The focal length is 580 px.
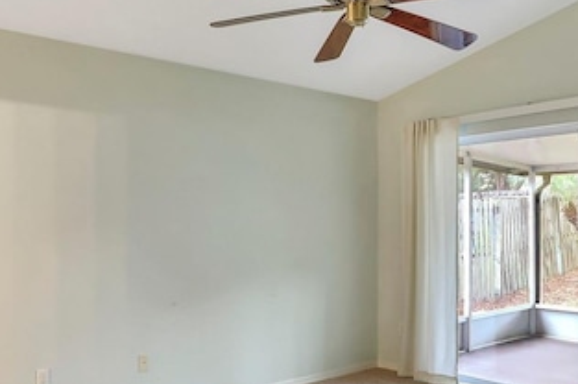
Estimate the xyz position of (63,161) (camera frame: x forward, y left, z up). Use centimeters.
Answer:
(379, 146, 19)

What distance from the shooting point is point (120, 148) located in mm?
4041

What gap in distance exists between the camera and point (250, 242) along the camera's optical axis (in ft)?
15.4

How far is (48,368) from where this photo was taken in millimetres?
3648

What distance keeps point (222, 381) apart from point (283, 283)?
0.96 meters

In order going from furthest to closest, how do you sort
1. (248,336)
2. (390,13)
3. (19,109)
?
(248,336)
(19,109)
(390,13)

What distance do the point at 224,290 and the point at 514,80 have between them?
9.31 feet

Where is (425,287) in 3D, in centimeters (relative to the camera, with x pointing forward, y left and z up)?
(492, -118, -83)

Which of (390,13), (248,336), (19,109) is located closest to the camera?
(390,13)

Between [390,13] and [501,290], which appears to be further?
[501,290]

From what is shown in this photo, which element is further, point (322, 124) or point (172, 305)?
point (322, 124)

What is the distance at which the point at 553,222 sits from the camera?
15.6 feet

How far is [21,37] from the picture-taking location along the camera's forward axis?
12.2ft

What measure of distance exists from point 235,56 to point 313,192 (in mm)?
1389

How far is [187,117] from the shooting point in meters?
4.40

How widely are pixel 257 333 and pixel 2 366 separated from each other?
1922mm

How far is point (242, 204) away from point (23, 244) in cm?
168

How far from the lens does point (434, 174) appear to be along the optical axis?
4.97 meters

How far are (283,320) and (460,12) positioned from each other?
108 inches

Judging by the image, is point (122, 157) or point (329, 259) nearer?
point (122, 157)

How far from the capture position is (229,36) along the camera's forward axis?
411 centimetres

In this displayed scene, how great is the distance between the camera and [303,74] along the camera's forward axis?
4.86 metres

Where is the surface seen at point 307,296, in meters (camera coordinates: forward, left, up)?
(5.02, -0.16, -0.93)
